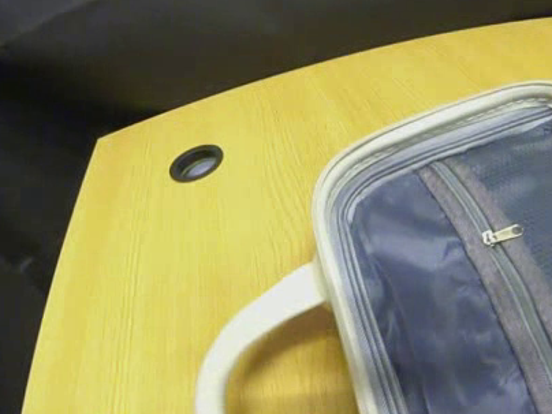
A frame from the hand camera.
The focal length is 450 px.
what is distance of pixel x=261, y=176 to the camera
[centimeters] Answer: Close to 34.4 cm.
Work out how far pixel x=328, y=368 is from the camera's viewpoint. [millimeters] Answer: It's roughly 200 mm from the lens.
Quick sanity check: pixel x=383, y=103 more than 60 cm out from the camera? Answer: No
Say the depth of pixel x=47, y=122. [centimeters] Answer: Roughly 43.3 cm.
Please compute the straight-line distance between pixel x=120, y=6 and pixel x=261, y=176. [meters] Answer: Around 0.239 m, point to point.
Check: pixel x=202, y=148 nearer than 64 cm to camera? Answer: Yes
